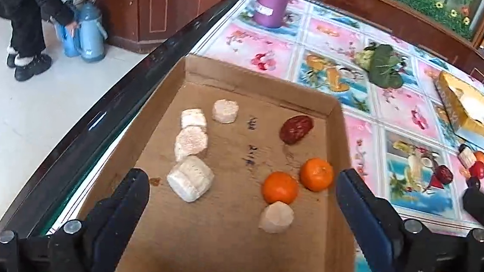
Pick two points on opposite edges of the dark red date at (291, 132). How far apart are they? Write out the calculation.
Physical size ≈ 4.1 cm
Edges: (282, 142), (308, 116)
Apparent size = √((308 - 282)² + (142 - 116)²) = 37 px
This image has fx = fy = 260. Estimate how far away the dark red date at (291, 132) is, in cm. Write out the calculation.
Depth = focal length × physical size / apparent size = 260 × 4.1 / 37 = 28.8 cm
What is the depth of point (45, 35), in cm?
153.3
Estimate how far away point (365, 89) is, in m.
0.413
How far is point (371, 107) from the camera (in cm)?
37.6
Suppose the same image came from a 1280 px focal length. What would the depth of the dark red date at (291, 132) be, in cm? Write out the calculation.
Depth = focal length × physical size / apparent size = 1280 × 4.1 / 37 = 141.8 cm
